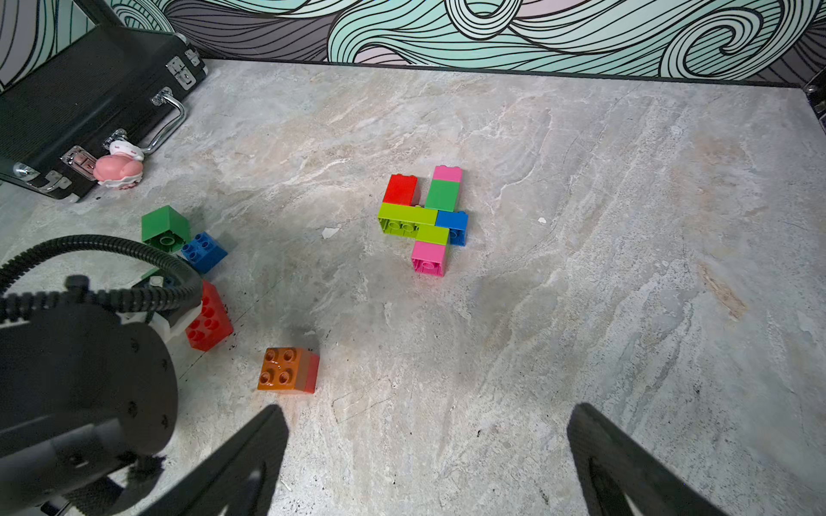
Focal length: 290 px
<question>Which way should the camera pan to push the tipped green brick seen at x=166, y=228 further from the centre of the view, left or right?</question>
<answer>Right</answer>
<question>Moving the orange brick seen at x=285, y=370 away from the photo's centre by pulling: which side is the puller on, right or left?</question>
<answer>Left</answer>
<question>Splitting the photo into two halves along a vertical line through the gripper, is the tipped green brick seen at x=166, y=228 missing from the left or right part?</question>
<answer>Right</answer>
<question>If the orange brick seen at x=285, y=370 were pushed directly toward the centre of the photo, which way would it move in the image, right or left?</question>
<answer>Right</answer>
